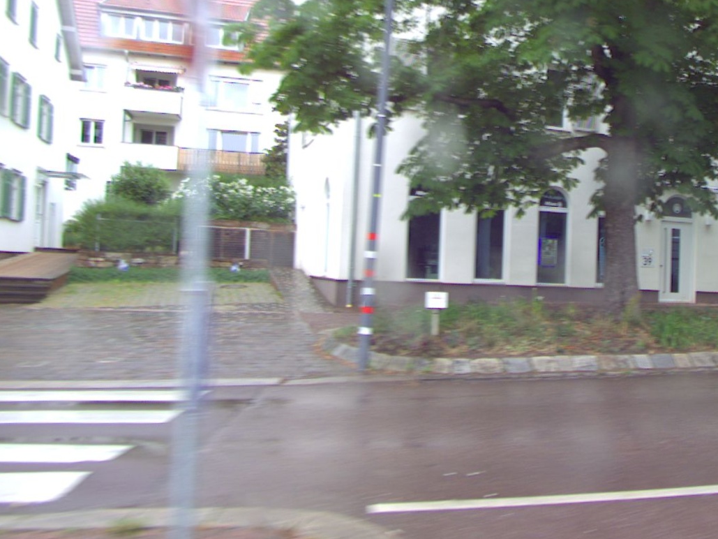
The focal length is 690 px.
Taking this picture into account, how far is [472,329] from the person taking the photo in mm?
9505

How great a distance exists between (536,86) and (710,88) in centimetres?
450

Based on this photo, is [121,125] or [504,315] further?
[121,125]

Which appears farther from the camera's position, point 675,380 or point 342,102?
point 342,102

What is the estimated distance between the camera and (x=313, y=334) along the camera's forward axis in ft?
35.1

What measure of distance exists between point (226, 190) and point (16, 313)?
32.7 feet

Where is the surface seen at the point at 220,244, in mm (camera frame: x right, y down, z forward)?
(-4281, -776, 22609)

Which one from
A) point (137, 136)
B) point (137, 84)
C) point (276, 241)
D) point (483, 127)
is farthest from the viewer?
point (137, 136)

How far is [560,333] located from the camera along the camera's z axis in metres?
9.20

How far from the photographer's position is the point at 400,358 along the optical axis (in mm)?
8489

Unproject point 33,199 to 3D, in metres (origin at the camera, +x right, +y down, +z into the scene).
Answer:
(-10.59, -2.25, 24.41)

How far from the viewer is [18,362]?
919cm

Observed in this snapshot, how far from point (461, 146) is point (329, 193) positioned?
18.9ft

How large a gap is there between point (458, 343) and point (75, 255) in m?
14.7

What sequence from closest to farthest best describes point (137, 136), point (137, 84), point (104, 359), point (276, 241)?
point (104, 359) → point (276, 241) → point (137, 84) → point (137, 136)

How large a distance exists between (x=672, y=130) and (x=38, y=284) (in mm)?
14515

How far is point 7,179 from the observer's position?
21301mm

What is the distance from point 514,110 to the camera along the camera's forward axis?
456 inches

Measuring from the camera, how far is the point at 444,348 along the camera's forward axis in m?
8.63

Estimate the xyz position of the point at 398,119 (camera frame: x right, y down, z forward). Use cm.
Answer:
(94, -338, 1608)

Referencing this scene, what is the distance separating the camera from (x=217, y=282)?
61.9 feet

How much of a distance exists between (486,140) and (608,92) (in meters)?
2.10

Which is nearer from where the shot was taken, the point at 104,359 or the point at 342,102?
the point at 104,359
